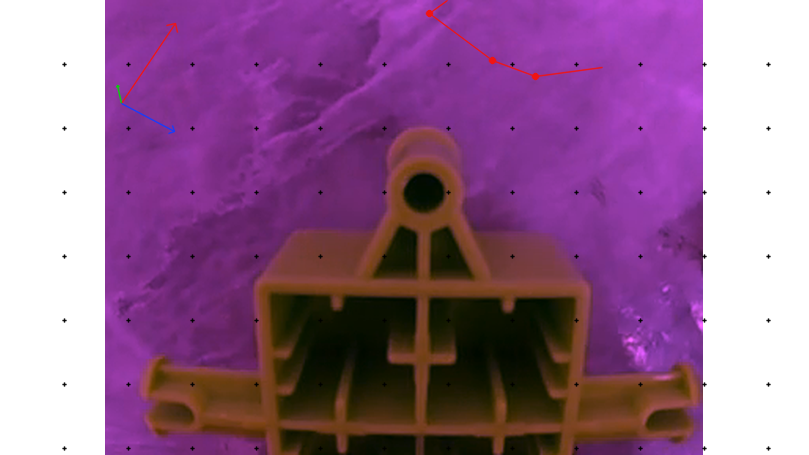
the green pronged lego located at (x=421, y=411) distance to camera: 0.060 m
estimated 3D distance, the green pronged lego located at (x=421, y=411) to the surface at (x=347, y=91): 0.039 m
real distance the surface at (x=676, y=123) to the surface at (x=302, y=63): 0.047 m
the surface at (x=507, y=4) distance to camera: 0.074 m
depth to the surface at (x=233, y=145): 0.080 m
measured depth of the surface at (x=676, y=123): 0.077 m
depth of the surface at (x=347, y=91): 0.078 m
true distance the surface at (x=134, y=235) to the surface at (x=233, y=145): 0.019 m
